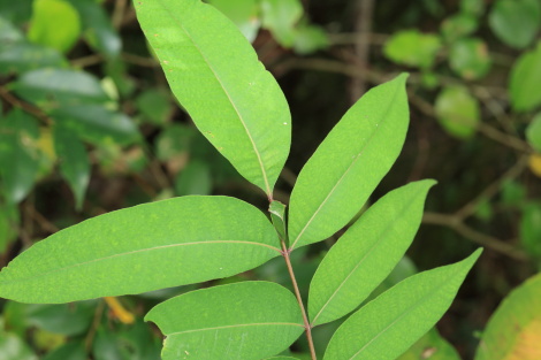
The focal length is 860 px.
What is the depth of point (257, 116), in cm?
32.6
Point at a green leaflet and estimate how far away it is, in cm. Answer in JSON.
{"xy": [349, 165], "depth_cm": 33.3}
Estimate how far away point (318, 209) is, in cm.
33.5
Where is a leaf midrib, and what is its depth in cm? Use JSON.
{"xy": [345, 173], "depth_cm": 33.3}
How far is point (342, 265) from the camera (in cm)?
34.0
